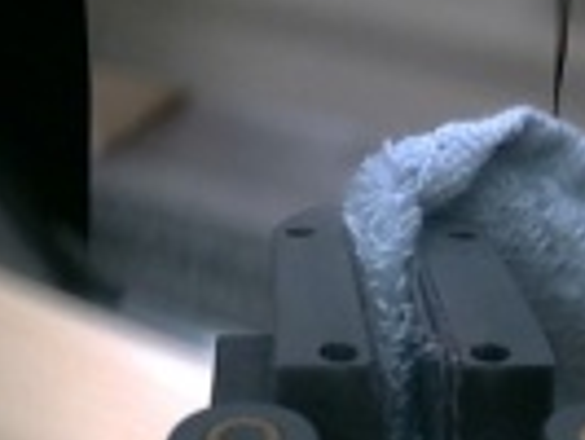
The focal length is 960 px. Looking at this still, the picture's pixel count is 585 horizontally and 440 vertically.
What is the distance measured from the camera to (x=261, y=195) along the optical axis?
1.821 m

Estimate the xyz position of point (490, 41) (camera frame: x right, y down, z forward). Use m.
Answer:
(0.292, -0.262, 1.411)

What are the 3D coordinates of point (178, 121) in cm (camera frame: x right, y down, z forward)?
(-24.4, -21.2, 205.4)

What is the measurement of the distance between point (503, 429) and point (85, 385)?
480 mm

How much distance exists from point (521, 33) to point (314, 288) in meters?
1.354

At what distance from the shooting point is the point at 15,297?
60.5 cm

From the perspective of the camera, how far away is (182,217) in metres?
1.764

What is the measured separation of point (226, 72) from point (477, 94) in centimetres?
45.5

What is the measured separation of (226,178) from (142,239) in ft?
0.784

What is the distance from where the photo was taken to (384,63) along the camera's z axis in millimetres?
1522

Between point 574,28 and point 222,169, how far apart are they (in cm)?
78.5

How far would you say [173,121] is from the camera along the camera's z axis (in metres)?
2.055

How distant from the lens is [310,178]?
1.863m

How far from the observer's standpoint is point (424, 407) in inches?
3.43

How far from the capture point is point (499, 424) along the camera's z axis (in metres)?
0.082

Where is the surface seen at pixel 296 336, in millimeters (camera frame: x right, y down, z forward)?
(0, 10, 86)

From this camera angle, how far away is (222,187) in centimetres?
185.2
